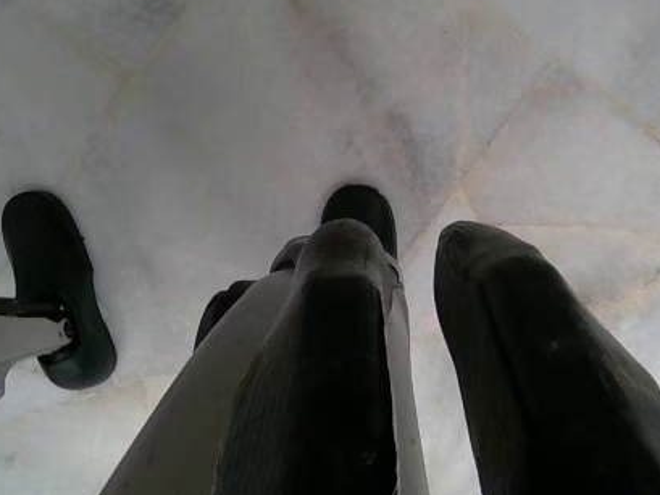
Could you estimate how far the spot at pixel x=476, y=142 is from the camera? Answer: approx. 60.0 cm
Give me the direct distance from the spot at pixel x=325, y=136 to the spot at pixel x=476, y=142. Answer: approx. 14.2 cm
Give me the range from the camera to the spot at pixel x=576, y=71. Answer: approx. 58.7 cm
Depth to the spot at pixel x=175, y=110, please. Answer: approx. 62.0 cm
